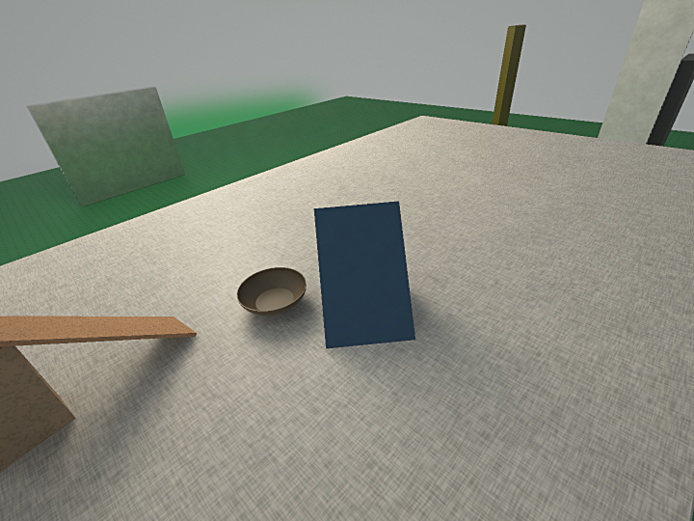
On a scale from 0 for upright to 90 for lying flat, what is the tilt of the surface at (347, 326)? 42 degrees
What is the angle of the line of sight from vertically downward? 56 degrees
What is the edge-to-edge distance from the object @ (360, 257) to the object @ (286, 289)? 2.5 cm
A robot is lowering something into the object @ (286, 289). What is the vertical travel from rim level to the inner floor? 2.6 cm
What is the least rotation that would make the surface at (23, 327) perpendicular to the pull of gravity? 39 degrees
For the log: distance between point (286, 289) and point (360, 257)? 15.5 cm
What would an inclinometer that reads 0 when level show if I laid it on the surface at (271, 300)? 0 degrees
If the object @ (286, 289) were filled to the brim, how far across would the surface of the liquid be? 10.4 cm
